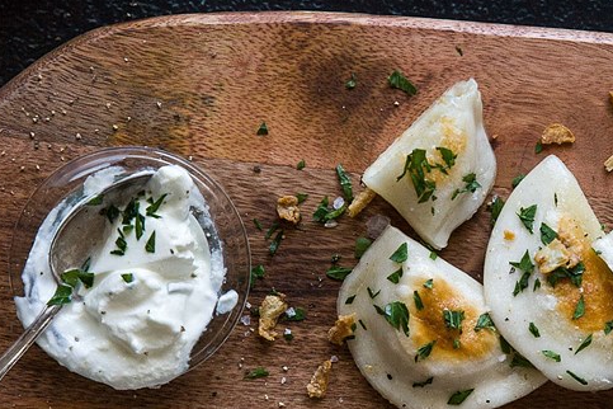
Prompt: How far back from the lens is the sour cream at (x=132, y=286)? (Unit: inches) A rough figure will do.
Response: The camera is 15 inches from the sour cream at (x=132, y=286).

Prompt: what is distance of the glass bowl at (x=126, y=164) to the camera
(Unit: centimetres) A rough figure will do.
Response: Maybe 41 centimetres.

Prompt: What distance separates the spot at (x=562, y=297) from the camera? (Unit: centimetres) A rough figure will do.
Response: I'd say 41 centimetres.

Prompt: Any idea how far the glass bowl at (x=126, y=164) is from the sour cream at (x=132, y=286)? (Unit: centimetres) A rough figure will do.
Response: 4 centimetres

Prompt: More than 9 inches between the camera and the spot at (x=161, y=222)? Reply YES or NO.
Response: YES

